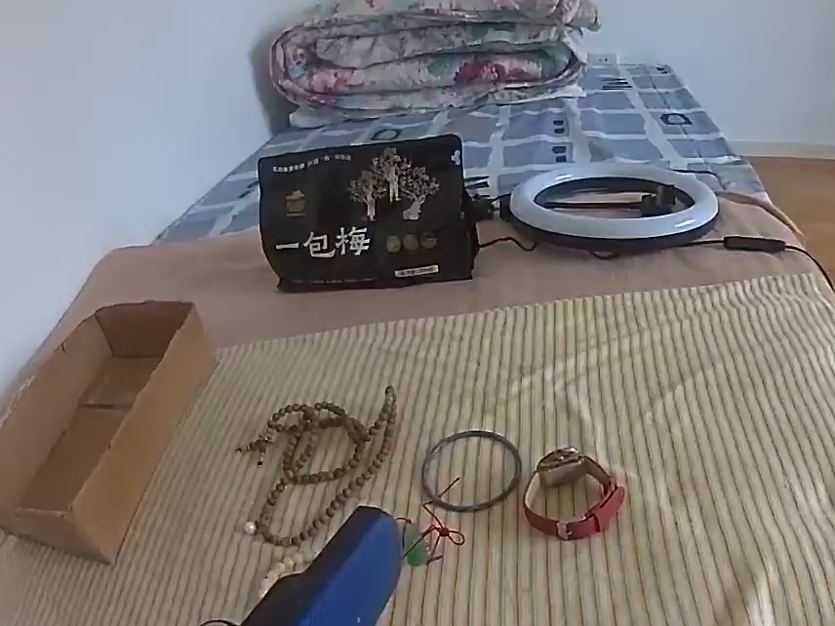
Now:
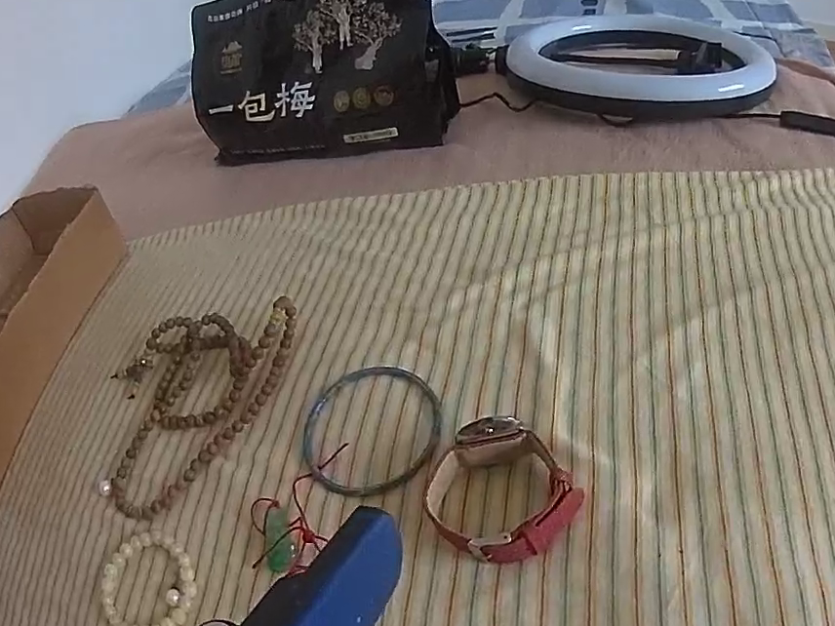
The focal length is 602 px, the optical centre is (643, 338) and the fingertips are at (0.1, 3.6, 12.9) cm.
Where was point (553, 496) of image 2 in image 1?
[606, 494]
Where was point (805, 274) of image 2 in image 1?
[749, 351]
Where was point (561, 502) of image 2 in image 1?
[612, 497]
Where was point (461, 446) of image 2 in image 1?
[543, 469]
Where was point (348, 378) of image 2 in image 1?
[447, 440]
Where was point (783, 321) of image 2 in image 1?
[737, 382]
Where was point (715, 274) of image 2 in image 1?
[688, 357]
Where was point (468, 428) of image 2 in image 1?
[545, 458]
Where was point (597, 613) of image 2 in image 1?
[643, 562]
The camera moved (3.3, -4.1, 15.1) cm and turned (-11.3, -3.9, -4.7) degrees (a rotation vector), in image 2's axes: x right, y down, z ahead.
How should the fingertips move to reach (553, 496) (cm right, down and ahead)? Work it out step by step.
Match in image 1: (606, 494)
Lens distortion: small
Without the rotation = (606, 494) rotated by (11.3, 3.9, 4.7) degrees = (640, 370)
Disparity in y = 370 − 496 = -126 px
Pixels from centre = 370 − 338 = 32 px
Depth = (focal length × move down − pixels from centre × move ahead) / disparity = (602 × (-4.1) − 32 × 15.1) / (-126) = (-2468.2 − 483.2) / (-126) = -2951.4 / (-126) = 23.4 cm
Right of the camera ≈ -3.6 cm
Down from the camera ≈ 6.4 cm
From the fingertips = (right, down, depth) − fingertips = (-3.6, 6.4, 23.4) − (0.1, 3.6, 12.9) = (-3.7, 2.8, 10.5) cm
Between the fingers? no
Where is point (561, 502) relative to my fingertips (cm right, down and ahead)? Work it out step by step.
Match in image 1: (612, 497)
Lens distortion: small
Without the rotation = (612, 497) rotated by (11.3, 3.9, 4.7) degrees = (646, 373)
Disparity in y = 373 − 502 = -129 px
Pixels from centre = 373 − 338 = 35 px
Depth = (focal length × move down − pixels from centre × move ahead) / disparity = (602 × (-4.1) − 35 × 15.1) / (-129) = (-2468.2 − 528.5) / (-129) = -2996.7 / (-129) = 23.2 cm
Right of the camera ≈ -3.3 cm
Down from the camera ≈ 6.6 cm
From the fingertips = (right, down, depth) − fingertips = (-3.3, 6.6, 23.2) − (0.1, 3.6, 12.9) = (-3.4, 3.0, 10.3) cm
Between the fingers? no
